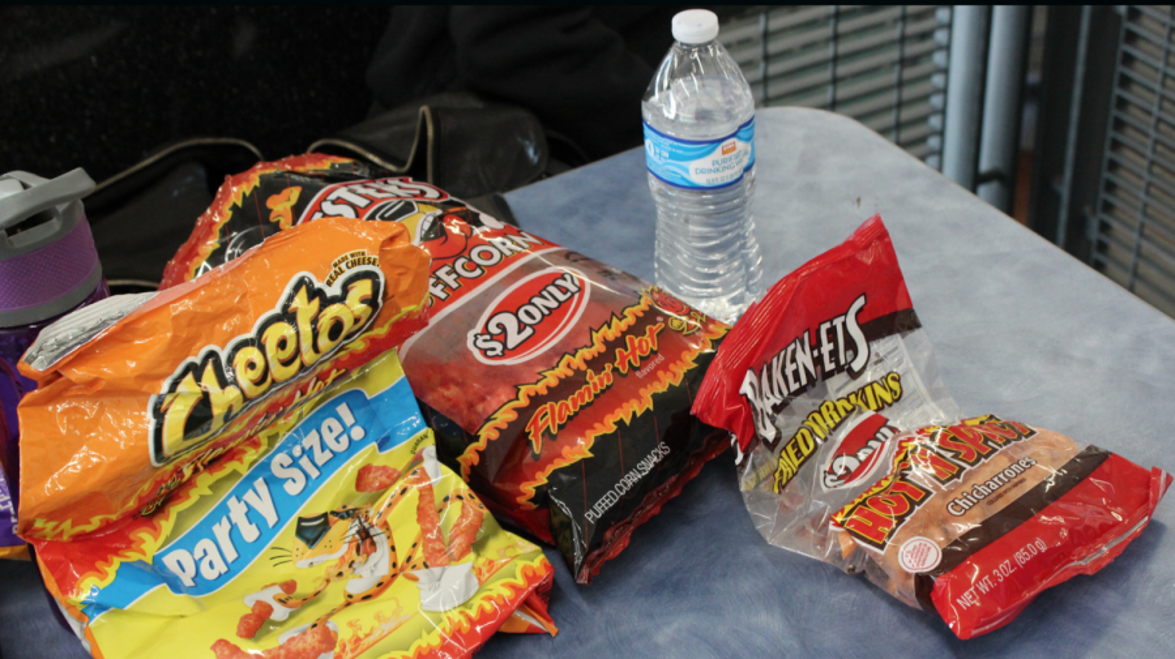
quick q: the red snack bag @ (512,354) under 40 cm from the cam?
No
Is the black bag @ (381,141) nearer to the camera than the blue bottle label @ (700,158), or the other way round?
The blue bottle label
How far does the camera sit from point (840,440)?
76.9 cm
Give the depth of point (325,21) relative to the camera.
132.3 cm
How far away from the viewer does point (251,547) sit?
70.8 cm
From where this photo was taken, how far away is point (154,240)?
104.5 cm
